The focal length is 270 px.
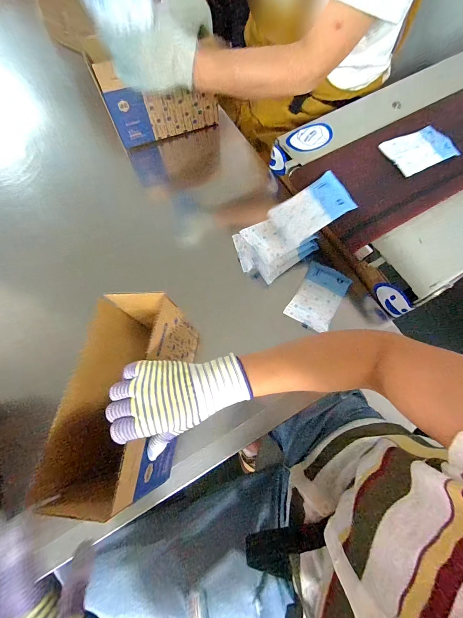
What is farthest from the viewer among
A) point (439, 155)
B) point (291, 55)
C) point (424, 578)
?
point (439, 155)

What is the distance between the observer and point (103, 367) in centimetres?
36.4

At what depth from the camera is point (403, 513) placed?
227 millimetres

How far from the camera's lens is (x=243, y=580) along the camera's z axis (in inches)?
15.88

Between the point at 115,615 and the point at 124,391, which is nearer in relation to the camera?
the point at 124,391

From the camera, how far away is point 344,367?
1.078ft

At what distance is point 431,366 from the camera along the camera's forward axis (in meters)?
0.26

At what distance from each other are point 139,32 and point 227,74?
15.2 centimetres

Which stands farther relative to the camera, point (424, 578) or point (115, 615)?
point (115, 615)

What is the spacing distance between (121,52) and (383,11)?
0.43m

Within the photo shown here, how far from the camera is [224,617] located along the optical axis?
394 mm

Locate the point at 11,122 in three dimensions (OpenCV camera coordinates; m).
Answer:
(-1.212, -1.027, 1.474)

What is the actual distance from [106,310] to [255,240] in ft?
0.93

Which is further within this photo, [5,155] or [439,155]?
[5,155]

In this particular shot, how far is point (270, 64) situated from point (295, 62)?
0.04 metres

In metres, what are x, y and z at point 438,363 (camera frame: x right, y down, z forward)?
(0.202, 0.053, 0.261)

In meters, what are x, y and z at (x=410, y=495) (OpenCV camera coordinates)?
(0.154, 0.161, 0.230)

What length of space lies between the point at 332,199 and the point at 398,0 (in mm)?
326

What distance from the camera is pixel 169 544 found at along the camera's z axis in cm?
43.3

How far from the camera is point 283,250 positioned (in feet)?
1.61

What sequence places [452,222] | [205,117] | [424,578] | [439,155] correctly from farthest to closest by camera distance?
[452,222]
[205,117]
[439,155]
[424,578]

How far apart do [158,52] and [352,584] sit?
0.69m

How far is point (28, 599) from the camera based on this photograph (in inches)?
8.11
